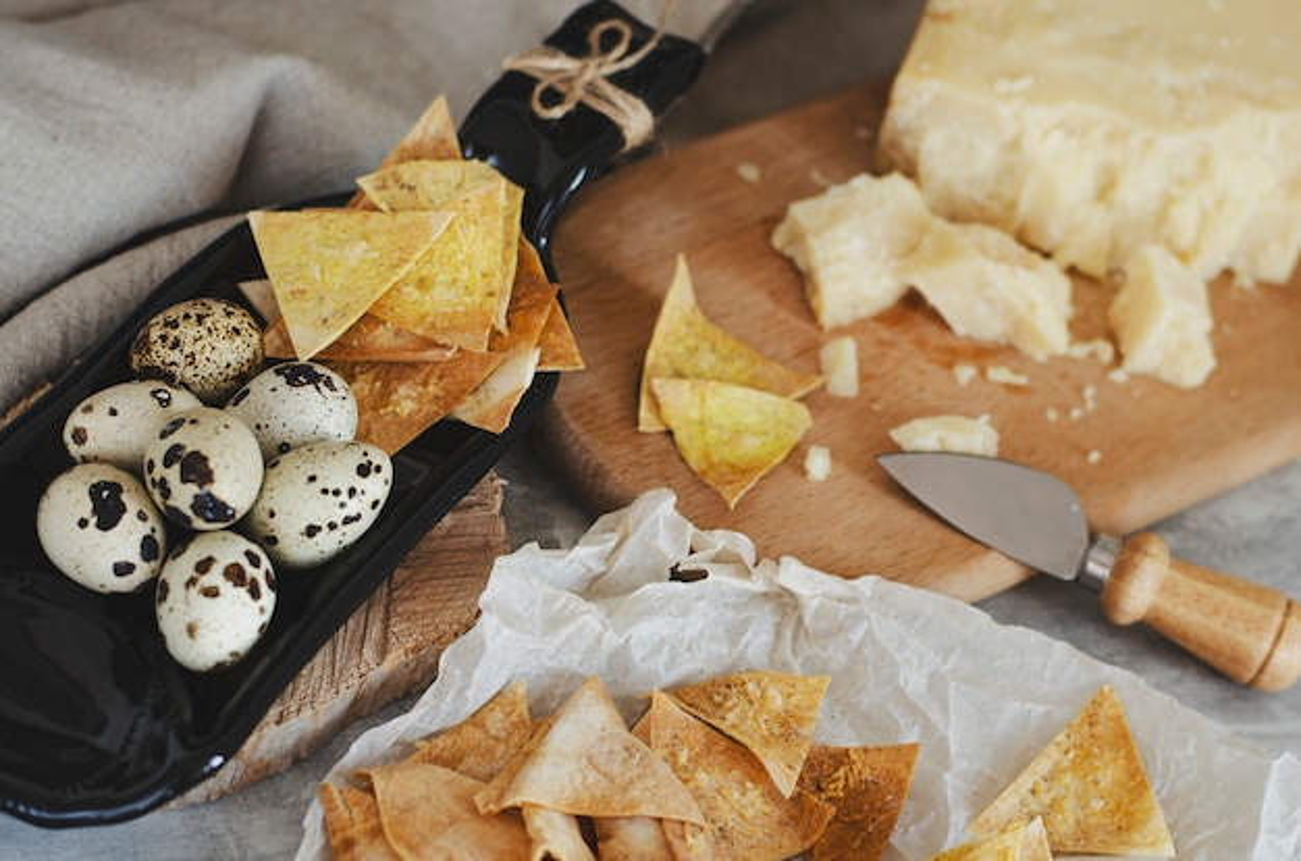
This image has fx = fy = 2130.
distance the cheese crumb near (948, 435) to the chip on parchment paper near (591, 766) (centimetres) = 15.4
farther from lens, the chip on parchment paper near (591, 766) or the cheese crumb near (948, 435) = cheese crumb
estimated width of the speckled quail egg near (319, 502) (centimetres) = 2.5
